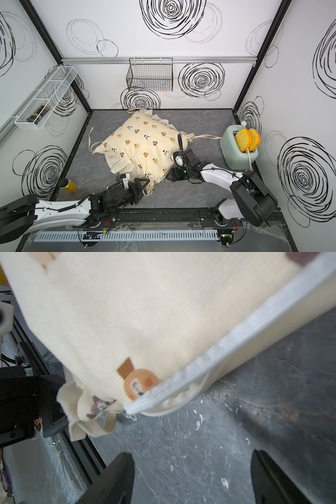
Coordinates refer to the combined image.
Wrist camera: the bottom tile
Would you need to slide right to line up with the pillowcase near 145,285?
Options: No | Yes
No
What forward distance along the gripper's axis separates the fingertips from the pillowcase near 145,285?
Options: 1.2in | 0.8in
0.8in
